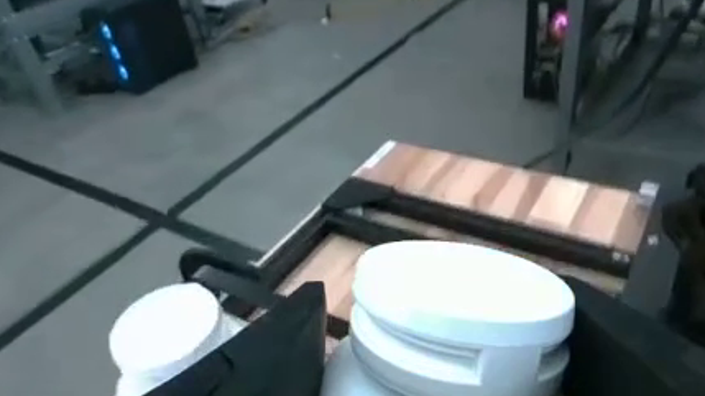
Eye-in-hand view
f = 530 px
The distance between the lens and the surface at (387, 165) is 2.3 feet.
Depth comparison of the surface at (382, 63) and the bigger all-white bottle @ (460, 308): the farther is the surface at (382, 63).
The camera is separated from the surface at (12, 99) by 11.1 feet.
